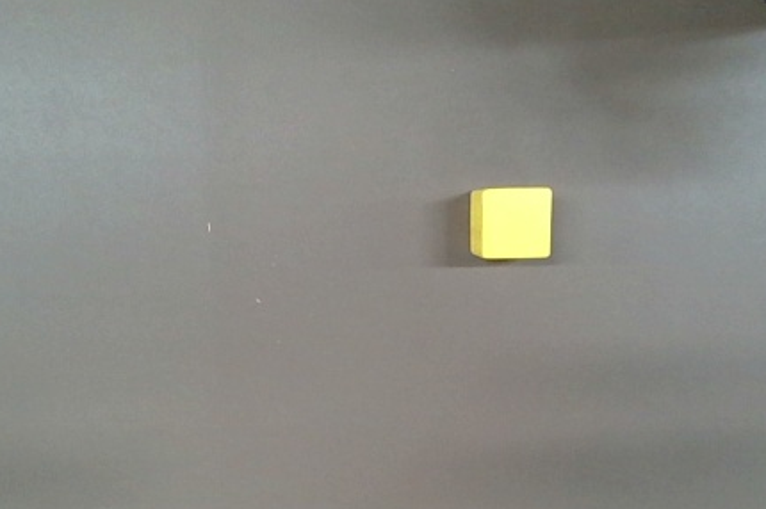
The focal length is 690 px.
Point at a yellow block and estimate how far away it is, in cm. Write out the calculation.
Location: (510, 219)
Edge pixels: (511, 187), (511, 258)
Span in pixels = 258 - 187 = 71 px
True span ~ 5.0 cm
Distance from the camera = focal length * true span / span in pixels = 690 * 5.0 / 71 = 48.6 cm
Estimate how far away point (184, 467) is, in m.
0.58
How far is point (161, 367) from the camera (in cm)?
55.8
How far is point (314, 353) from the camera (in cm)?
55.7
